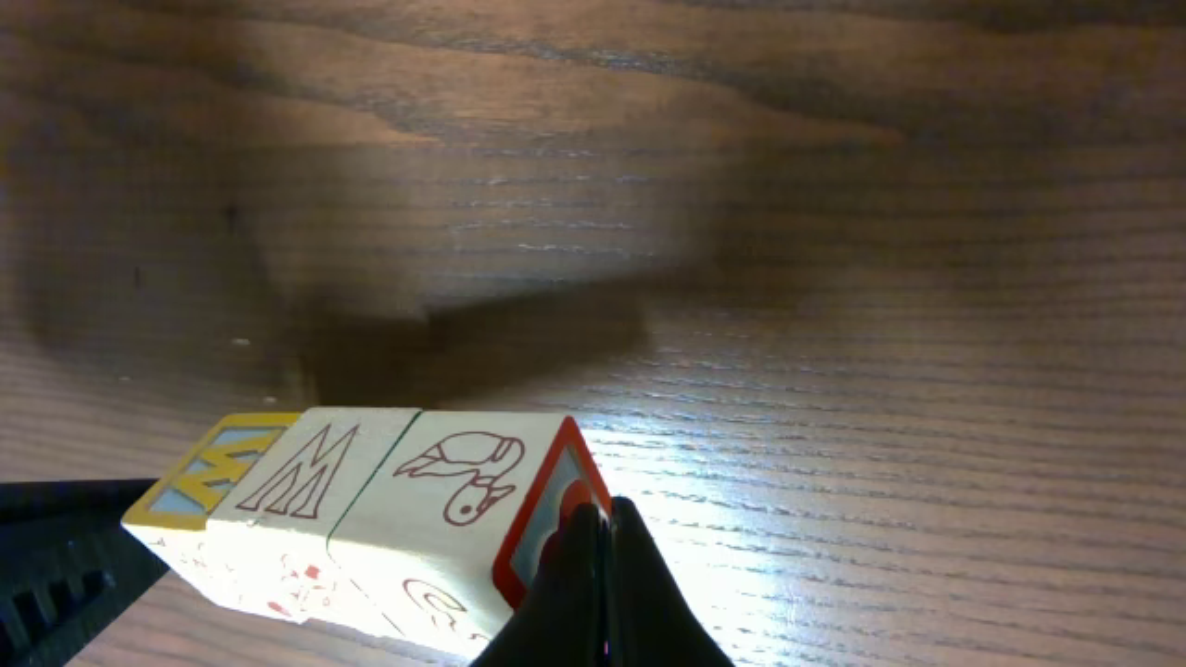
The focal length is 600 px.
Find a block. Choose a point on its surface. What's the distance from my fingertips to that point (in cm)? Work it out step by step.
Where the fingertips would meet: pixel (586, 551), depth ≈ 9.5 cm
Block: pixel (441, 536), depth ≈ 8.5 cm
Forward = object depth − fingertip depth = 8.5 − 9.5 = -1.0 cm
Right of the fingertips ≈ -2.1 cm
Down from the fingertips ≈ -0.6 cm
Distance = √(forward² + right² + down²) = √((-1.0)² + (-2.1)² + (-0.6)²) = 2.4 cm
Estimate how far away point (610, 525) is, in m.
0.083
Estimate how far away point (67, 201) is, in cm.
17.1
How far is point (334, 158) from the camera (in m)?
0.151
